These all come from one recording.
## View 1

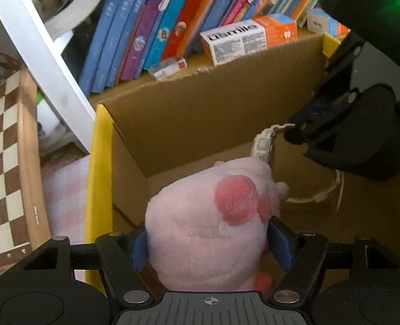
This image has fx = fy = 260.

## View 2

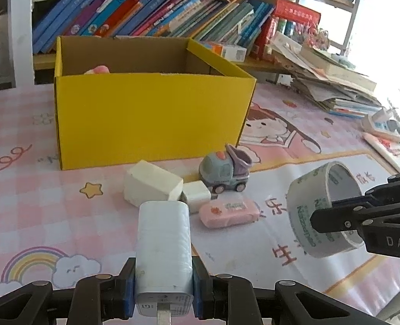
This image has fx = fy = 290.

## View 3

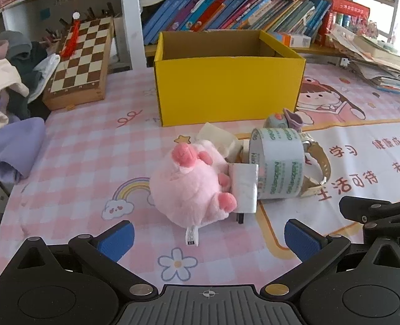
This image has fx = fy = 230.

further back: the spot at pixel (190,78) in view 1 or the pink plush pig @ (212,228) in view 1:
the spot at pixel (190,78) in view 1
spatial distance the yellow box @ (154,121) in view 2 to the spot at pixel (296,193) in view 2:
17.8 centimetres
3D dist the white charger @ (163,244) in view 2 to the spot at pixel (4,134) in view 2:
35.7 centimetres
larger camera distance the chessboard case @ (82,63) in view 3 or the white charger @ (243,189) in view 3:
the chessboard case
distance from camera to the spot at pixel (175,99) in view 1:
23.3 centimetres
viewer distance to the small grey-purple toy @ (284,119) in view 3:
33.0 centimetres
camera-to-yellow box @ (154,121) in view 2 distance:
32.7 centimetres
